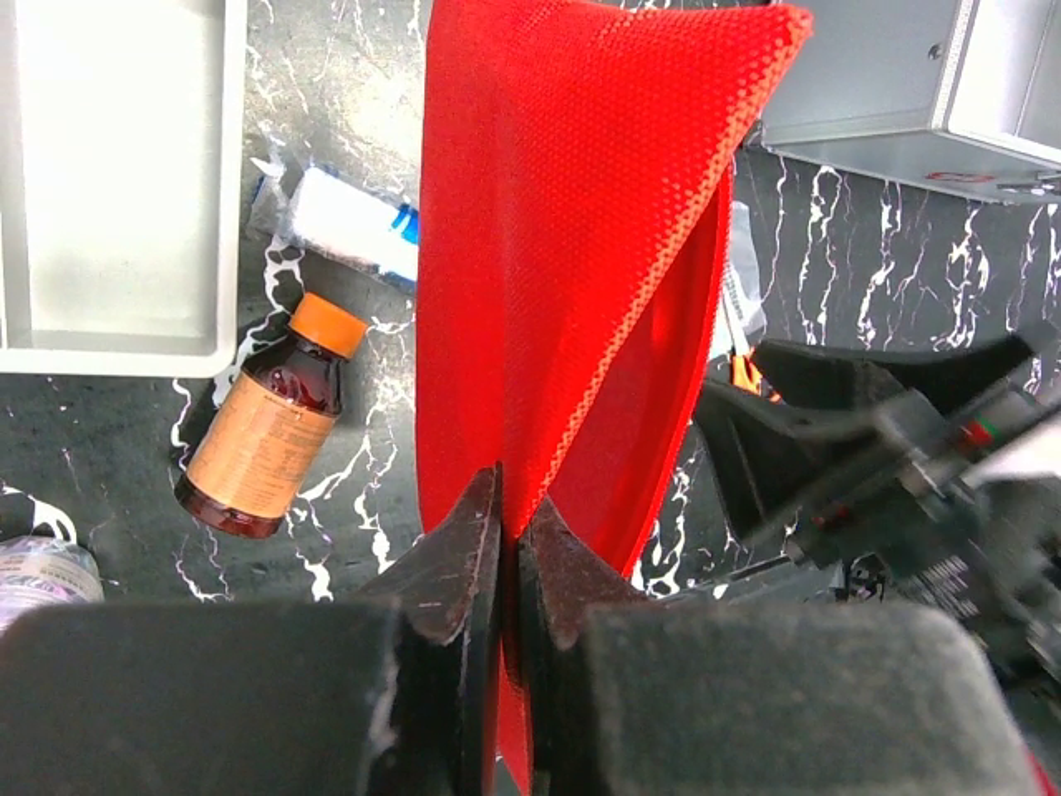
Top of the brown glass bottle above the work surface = 1.8 inches
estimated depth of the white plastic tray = 9.4 inches
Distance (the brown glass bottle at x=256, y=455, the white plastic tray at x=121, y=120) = 5.3 inches
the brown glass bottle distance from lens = 9.9 inches
